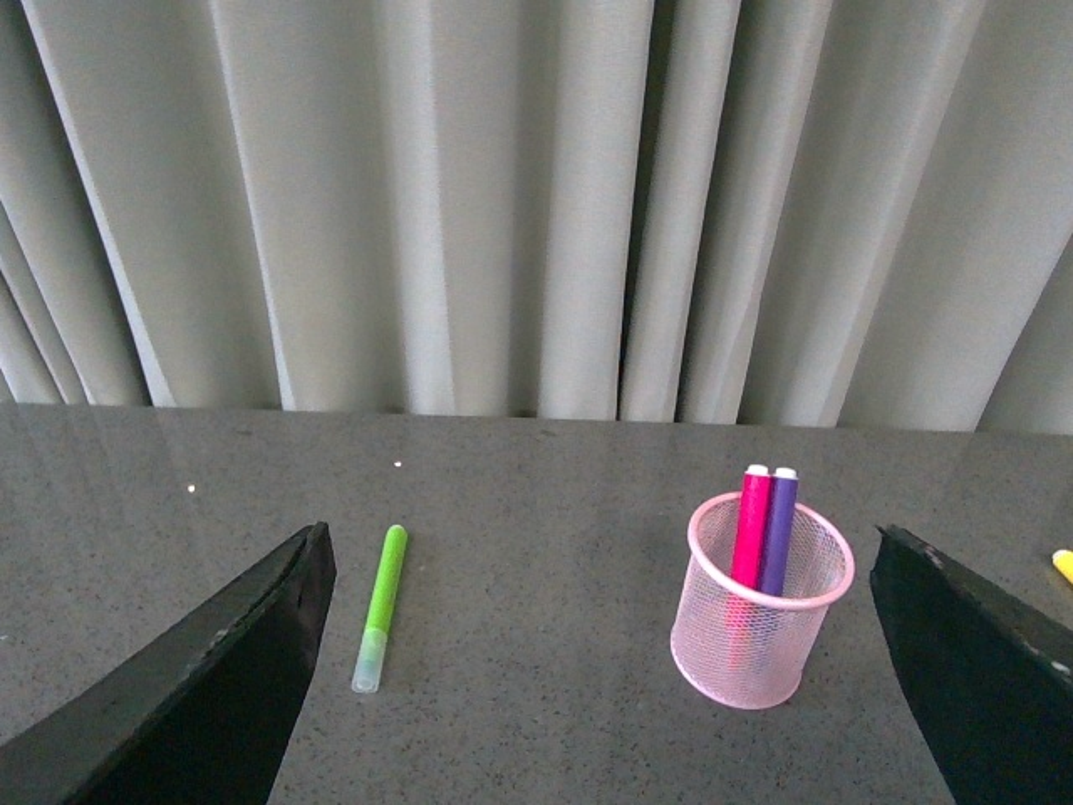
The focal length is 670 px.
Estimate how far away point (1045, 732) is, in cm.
7.0
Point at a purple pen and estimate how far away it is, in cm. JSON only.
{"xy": [783, 485], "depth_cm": 36.2}
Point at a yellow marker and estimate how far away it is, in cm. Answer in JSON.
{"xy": [1063, 557], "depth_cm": 51.3}
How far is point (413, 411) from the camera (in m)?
0.686
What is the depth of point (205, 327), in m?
0.629
